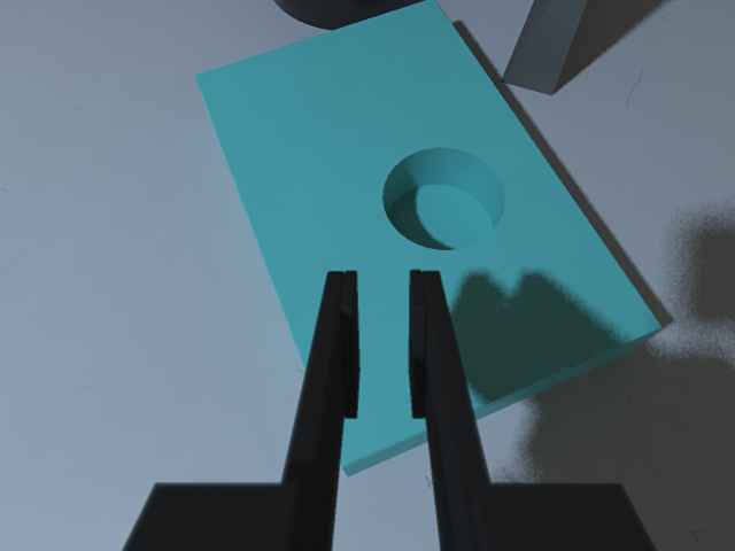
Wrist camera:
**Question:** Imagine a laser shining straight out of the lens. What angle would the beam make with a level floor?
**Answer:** 65 degrees

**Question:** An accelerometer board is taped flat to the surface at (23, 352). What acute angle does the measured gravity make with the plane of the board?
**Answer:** 90 degrees

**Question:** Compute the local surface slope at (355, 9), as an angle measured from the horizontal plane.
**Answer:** 79 degrees

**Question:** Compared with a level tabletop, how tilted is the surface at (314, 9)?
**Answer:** 79 degrees

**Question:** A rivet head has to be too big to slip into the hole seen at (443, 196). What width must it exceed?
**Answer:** 4.0 cm

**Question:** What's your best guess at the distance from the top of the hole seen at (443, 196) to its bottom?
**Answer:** 2.2 cm

